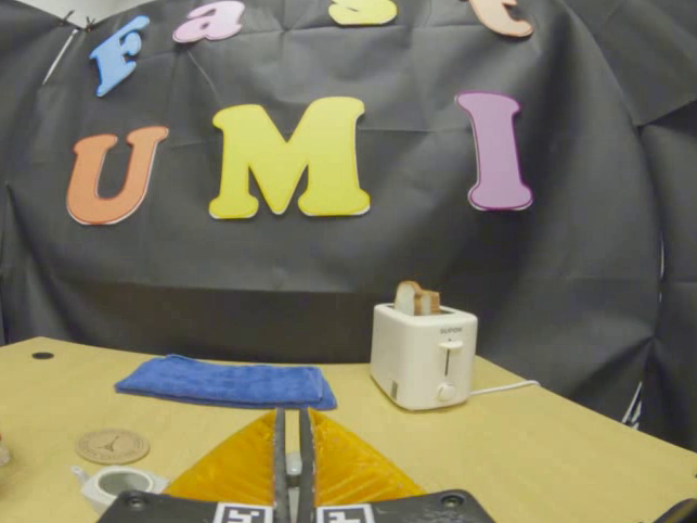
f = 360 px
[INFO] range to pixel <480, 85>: 67.9cm
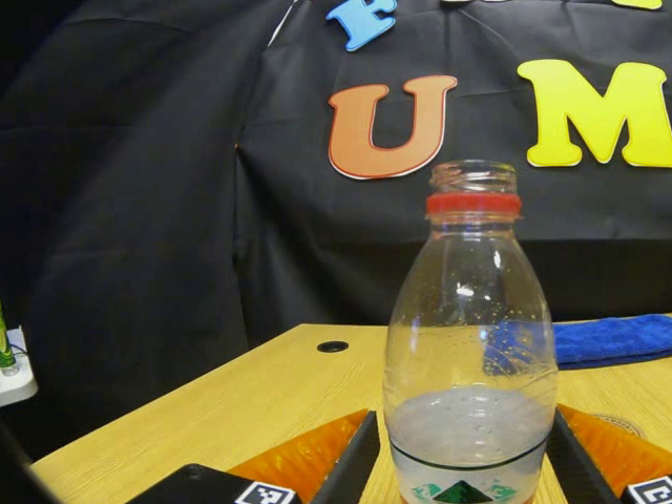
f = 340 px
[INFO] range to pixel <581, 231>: 47.7cm
